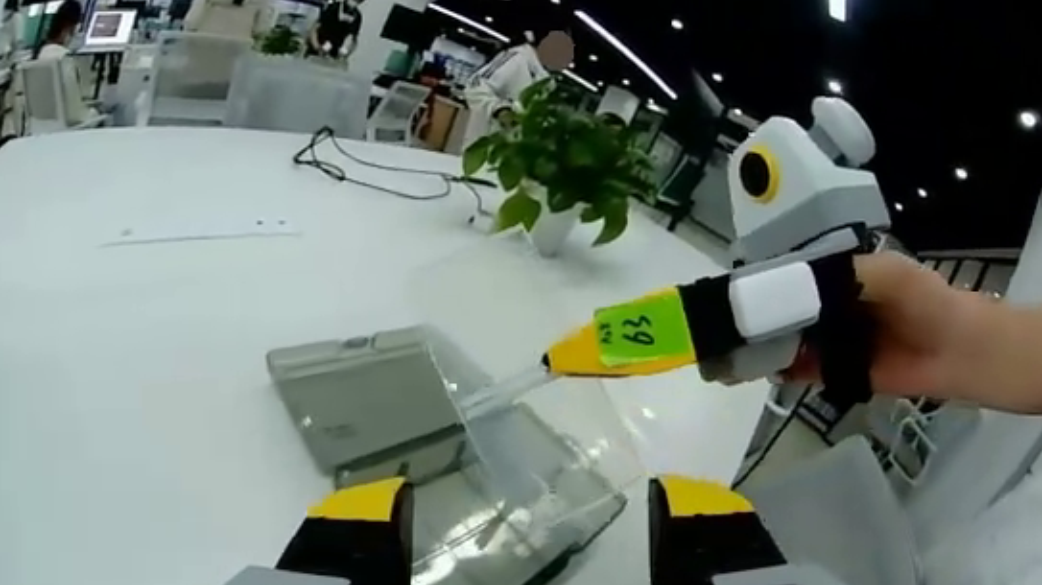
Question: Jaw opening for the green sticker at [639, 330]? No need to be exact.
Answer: 2 centimetres

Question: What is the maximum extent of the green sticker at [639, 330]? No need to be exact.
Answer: 3 centimetres

